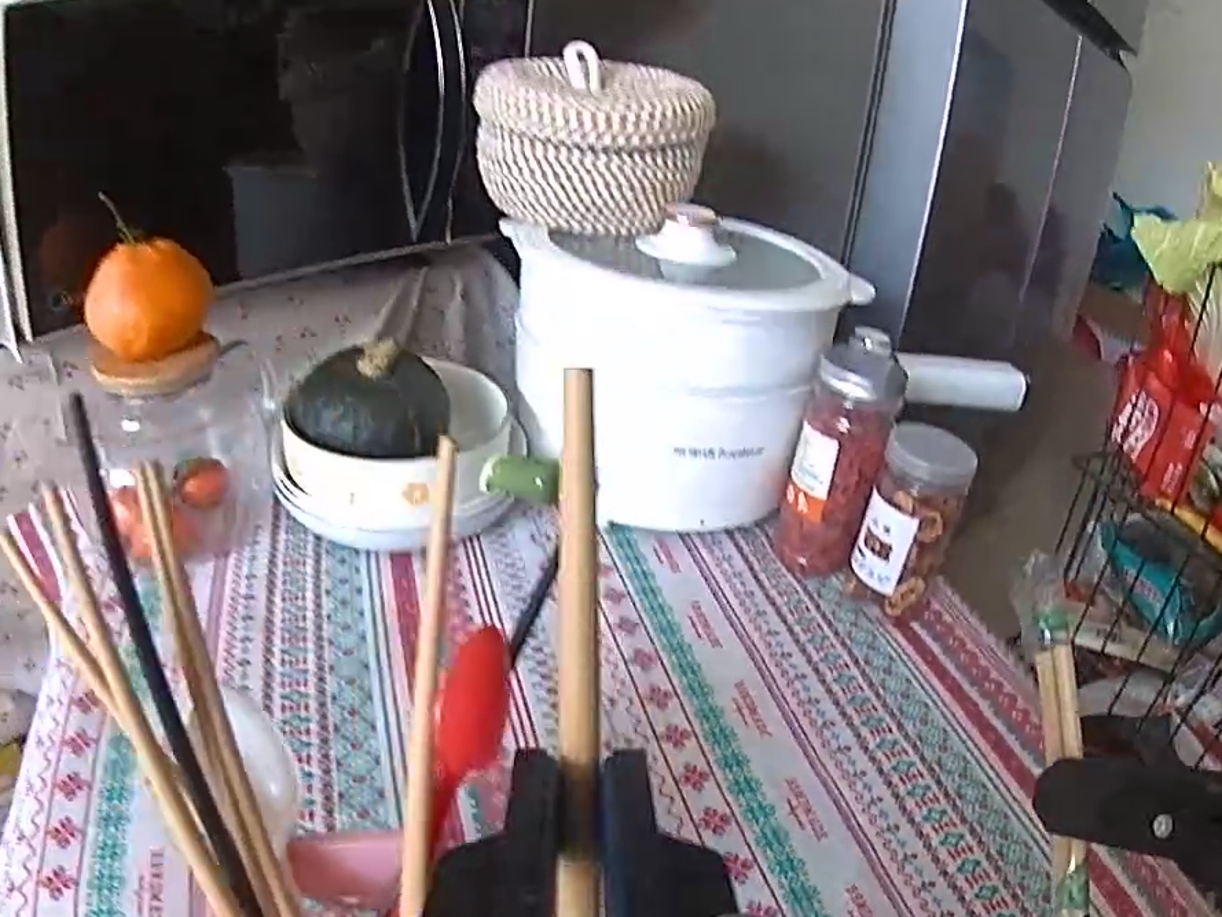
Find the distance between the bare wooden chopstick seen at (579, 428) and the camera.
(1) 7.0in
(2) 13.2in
(1) 7.0in
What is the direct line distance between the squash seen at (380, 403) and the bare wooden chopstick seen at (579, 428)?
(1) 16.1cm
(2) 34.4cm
(2) 34.4cm
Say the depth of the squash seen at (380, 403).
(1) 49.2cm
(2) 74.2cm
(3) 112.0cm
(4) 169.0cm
(1) 49.2cm
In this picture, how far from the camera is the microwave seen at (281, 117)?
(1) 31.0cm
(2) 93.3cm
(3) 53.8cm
(3) 53.8cm
